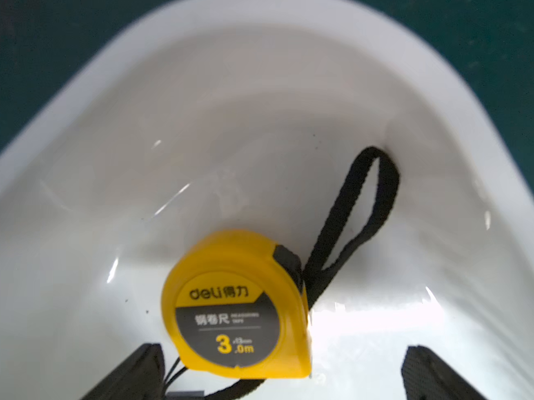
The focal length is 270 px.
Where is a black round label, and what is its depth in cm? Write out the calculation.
Position in the image: (232, 332)
Opposite edges: (225, 304), (236, 367)
Size in pixels = √((236 - 225)² + (367 - 304)²) = 64 px
Physical size ≈ 2.4 cm
Distance from the camera = focal length × physical size / size in pixels = 270 × 2.4 / 64 = 10.1 cm
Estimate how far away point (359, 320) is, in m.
0.119
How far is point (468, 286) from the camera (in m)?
0.108
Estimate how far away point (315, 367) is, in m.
0.128
